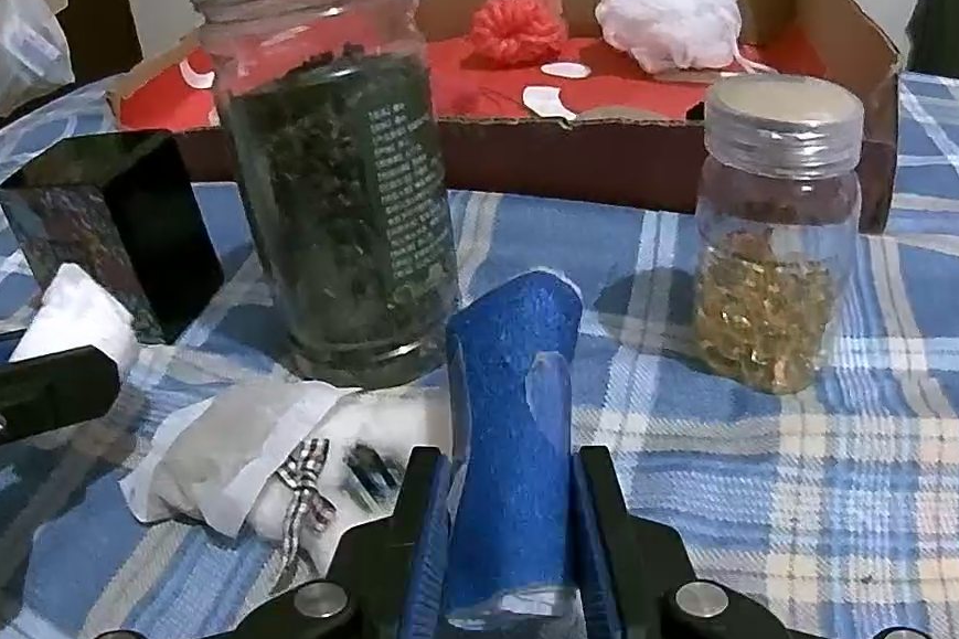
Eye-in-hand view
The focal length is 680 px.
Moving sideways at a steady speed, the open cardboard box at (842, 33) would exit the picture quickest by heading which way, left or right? right
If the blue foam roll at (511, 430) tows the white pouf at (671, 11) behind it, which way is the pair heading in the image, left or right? left
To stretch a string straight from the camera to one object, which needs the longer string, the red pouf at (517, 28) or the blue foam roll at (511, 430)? the red pouf
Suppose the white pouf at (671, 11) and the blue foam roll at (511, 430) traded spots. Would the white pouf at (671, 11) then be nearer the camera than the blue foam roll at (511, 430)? yes
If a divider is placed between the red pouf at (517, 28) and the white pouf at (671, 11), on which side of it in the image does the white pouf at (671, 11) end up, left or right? right
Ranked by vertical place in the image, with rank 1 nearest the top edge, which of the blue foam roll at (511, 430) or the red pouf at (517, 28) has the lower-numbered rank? the red pouf
